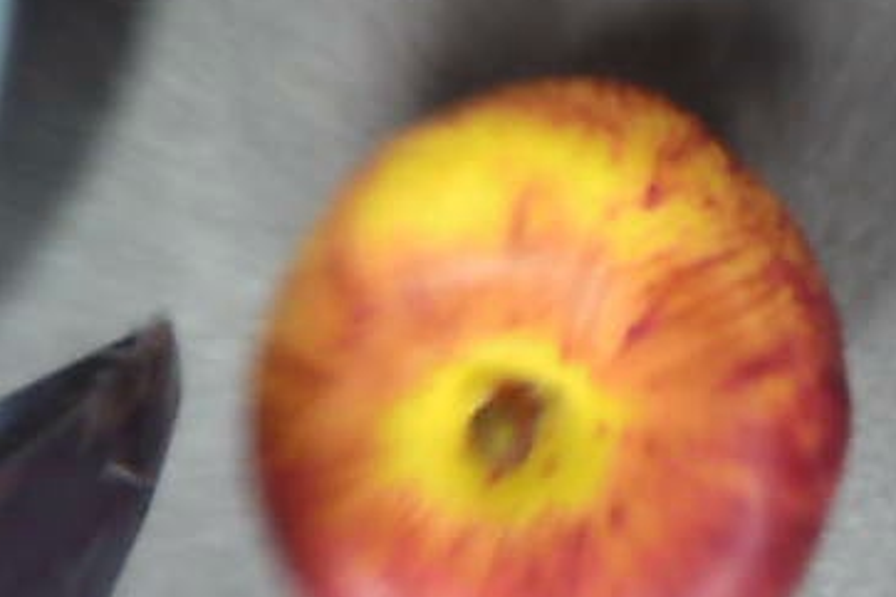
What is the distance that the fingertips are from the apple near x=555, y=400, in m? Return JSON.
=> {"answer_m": 0.016}
